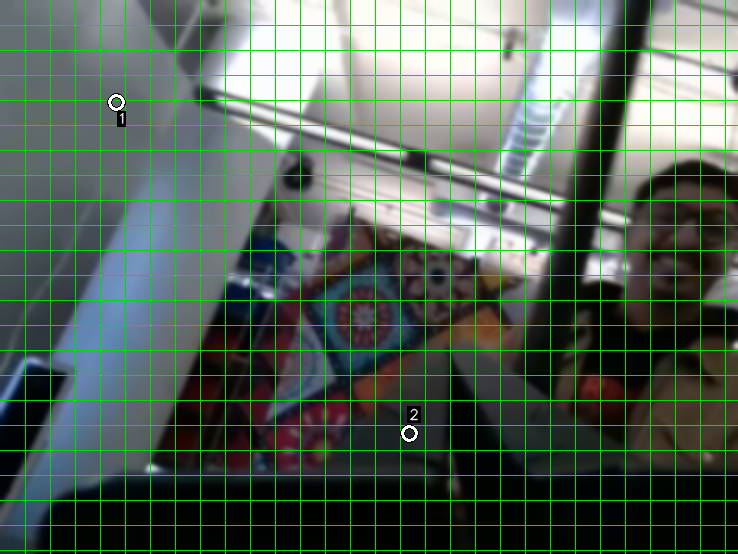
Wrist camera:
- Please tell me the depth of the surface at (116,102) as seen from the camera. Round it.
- 3.0 m
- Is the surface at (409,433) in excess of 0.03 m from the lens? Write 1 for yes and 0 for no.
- 1
